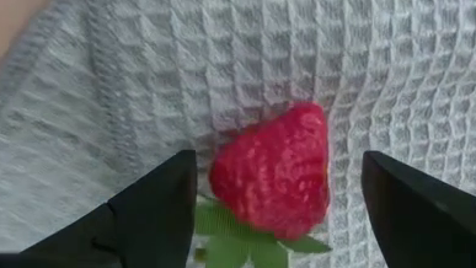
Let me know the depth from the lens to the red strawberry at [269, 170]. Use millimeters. approx. 113 mm
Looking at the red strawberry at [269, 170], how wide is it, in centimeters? approx. 3.3 cm
